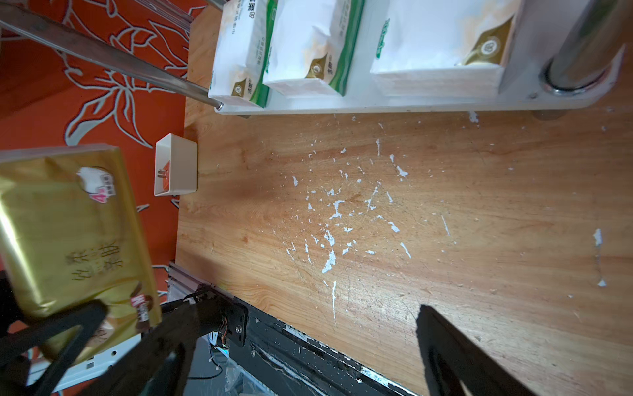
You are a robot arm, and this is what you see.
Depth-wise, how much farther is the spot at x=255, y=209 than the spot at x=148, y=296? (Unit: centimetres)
25.5 cm
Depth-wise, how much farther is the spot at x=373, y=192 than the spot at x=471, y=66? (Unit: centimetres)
16.0 cm
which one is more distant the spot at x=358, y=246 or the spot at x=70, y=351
the spot at x=358, y=246
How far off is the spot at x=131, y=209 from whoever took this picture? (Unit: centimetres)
18.5 cm
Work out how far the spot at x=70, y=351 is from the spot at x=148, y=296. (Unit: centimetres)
5.5 cm
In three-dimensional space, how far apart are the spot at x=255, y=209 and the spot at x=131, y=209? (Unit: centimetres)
27.2 cm
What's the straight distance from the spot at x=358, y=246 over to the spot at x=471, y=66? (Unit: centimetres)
22.3 cm
